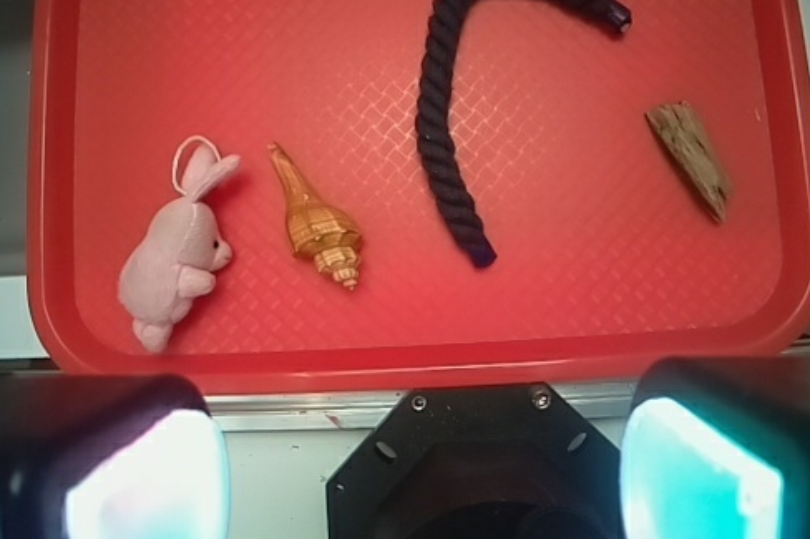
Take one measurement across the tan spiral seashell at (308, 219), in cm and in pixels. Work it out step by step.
Physical span ≈ 2.7 cm
Edge pixels: (289, 239), (326, 202)
Apparent span = √((326 − 289)² + (239 − 202)²) = 52 px
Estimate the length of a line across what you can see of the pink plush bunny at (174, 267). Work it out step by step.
Physical span ≈ 10.5 cm
Edge pixels: (139, 342), (226, 156)
Apparent span = √((226 − 139)² + (342 − 156)²) = 205 px
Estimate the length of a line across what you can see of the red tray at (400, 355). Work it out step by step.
Physical span ≈ 42.1 cm
Edge pixels: (32, 121), (808, 87)
Apparent span = √((808 − 32)² + (121 − 87)²) = 777 px
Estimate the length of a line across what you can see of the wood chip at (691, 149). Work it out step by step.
Physical span ≈ 6.1 cm
Edge pixels: (662, 105), (726, 201)
Apparent span = √((726 − 662)² + (201 − 105)²) = 115 px
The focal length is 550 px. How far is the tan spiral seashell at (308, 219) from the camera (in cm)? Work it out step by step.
Depth = focal length × physical span ÷ apparent span = 550 × 2.7 ÷ 52 = 28.6 cm
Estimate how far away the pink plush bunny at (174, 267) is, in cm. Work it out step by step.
Depth = focal length × physical span ÷ apparent span = 550 × 10.5 ÷ 205 = 28.2 cm
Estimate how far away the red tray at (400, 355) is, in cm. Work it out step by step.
Depth = focal length × physical span ÷ apparent span = 550 × 42.1 ÷ 777 = 29.8 cm
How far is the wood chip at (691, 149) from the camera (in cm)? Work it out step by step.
Depth = focal length × physical span ÷ apparent span = 550 × 6.1 ÷ 115 = 29.2 cm
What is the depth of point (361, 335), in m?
0.287
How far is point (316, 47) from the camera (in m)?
0.304
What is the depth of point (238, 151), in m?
0.299
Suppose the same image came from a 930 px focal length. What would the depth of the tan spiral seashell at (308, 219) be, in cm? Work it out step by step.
Depth = focal length × physical span ÷ apparent span = 930 × 2.7 ÷ 52 = 48.3 cm
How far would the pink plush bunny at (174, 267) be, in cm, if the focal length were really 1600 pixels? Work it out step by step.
Depth = focal length × physical span ÷ apparent span = 1600 × 10.5 ÷ 205 = 82.0 cm
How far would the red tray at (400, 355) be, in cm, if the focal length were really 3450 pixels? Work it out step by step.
Depth = focal length × physical span ÷ apparent span = 3450 × 42.1 ÷ 777 = 186.9 cm
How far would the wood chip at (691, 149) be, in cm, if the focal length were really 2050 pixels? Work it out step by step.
Depth = focal length × physical span ÷ apparent span = 2050 × 6.1 ÷ 115 = 108.7 cm
